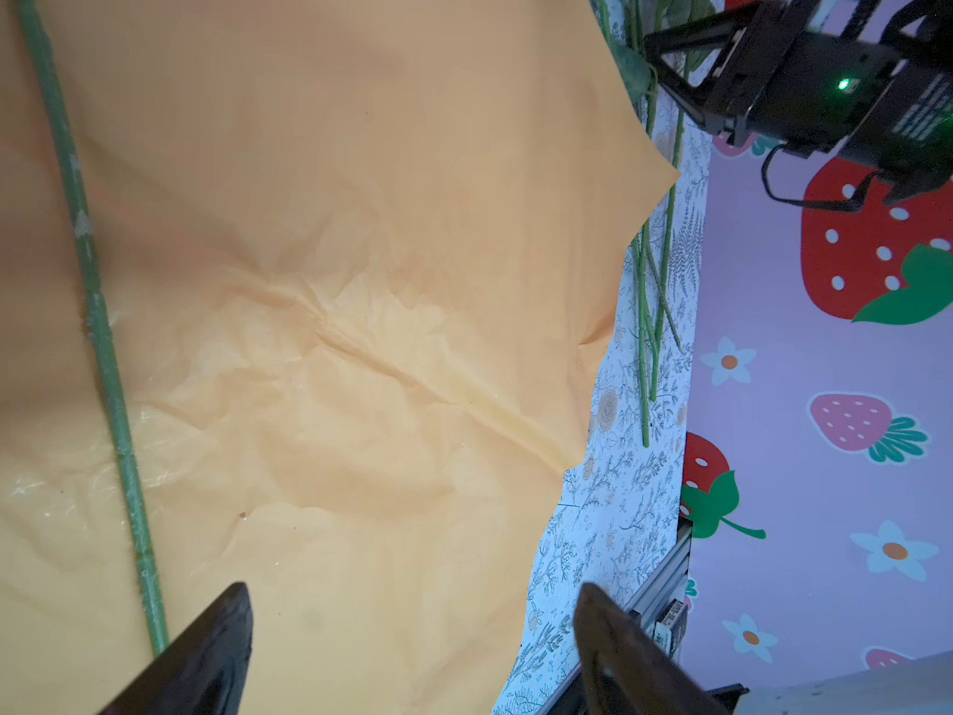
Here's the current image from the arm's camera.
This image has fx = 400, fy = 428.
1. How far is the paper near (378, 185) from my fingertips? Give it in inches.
about 6.5 in
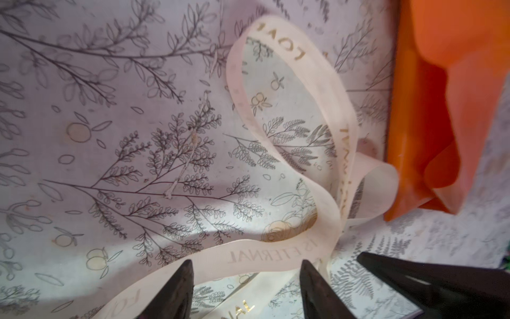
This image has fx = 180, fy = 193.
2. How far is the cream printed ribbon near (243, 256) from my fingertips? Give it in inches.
about 1.3 in
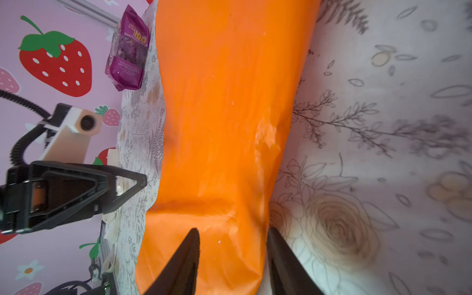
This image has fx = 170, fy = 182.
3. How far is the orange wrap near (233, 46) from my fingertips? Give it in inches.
about 4.9 in
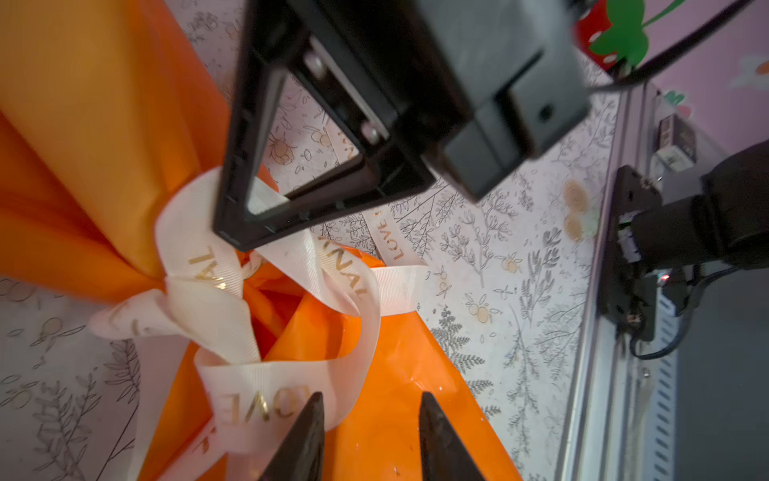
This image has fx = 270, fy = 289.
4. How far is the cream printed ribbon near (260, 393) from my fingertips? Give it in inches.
about 1.6 in
